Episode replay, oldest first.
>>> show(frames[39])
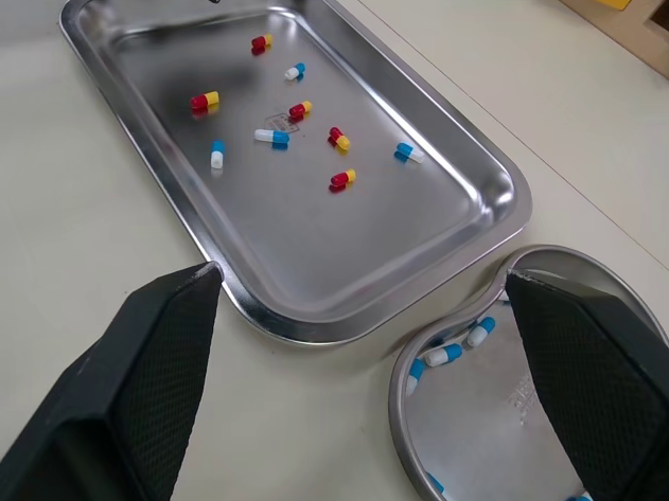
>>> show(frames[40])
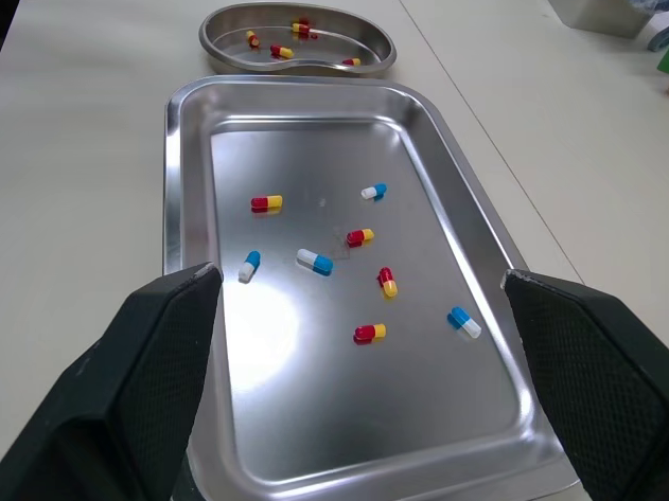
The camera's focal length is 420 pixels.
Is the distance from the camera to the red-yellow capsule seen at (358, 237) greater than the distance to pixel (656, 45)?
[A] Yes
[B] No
B
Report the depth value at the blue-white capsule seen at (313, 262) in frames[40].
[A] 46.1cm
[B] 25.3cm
B
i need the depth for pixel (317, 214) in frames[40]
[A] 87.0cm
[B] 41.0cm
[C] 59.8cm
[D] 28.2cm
D
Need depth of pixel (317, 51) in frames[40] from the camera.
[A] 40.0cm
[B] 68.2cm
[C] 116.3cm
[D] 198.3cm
A
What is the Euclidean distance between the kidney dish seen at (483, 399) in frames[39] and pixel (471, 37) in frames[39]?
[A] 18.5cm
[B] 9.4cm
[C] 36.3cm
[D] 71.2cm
C
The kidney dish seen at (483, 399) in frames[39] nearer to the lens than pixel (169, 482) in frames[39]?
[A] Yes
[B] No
B
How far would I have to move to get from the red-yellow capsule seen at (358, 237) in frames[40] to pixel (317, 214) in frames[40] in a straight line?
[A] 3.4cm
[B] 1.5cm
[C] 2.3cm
A
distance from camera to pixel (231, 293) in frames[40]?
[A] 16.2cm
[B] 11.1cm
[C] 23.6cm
C
